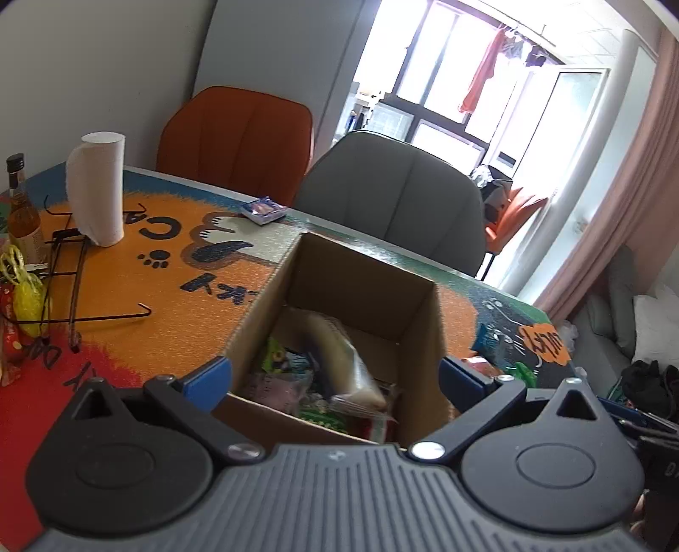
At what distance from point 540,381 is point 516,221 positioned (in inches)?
63.35

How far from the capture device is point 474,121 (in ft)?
8.650

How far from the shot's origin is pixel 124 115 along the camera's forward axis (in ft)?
2.058

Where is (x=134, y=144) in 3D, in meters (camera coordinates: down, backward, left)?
(-0.416, -0.730, 0.602)

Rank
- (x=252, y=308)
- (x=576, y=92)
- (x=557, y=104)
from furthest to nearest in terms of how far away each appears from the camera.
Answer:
(x=557, y=104)
(x=576, y=92)
(x=252, y=308)

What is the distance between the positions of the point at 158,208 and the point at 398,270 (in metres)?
0.383

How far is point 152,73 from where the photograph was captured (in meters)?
0.638

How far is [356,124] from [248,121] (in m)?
1.013

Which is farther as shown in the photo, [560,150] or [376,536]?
[560,150]

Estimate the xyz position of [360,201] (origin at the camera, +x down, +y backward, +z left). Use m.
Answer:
(-0.195, -0.722, -0.054)

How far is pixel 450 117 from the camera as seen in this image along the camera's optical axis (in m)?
2.674

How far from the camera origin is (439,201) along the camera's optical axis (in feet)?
2.352

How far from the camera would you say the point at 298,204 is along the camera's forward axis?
664 mm

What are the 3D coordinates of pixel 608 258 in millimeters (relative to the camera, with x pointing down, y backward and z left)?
(-157, -1397, -1652)

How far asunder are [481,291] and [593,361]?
4.931ft

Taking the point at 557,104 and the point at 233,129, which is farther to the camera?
the point at 557,104

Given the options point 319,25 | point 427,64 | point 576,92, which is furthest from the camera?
point 427,64

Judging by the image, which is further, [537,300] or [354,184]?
[537,300]

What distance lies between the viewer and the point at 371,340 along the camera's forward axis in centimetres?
35.8

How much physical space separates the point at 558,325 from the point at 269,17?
2.189 metres

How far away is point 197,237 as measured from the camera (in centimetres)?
41.4

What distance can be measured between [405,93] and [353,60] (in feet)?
7.526

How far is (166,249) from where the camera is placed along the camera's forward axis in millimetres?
373
